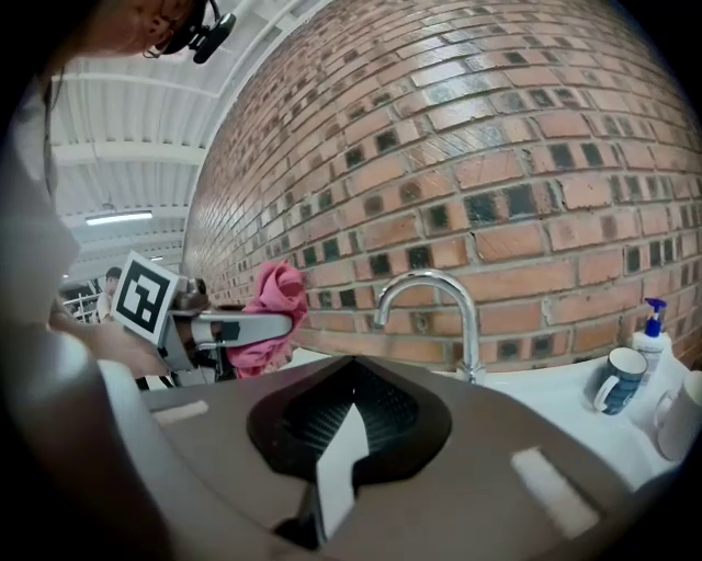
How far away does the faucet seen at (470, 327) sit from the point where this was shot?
18.8 centimeters
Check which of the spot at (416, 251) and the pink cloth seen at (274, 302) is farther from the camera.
The spot at (416, 251)
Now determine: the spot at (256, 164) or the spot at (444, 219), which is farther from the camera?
The spot at (256, 164)
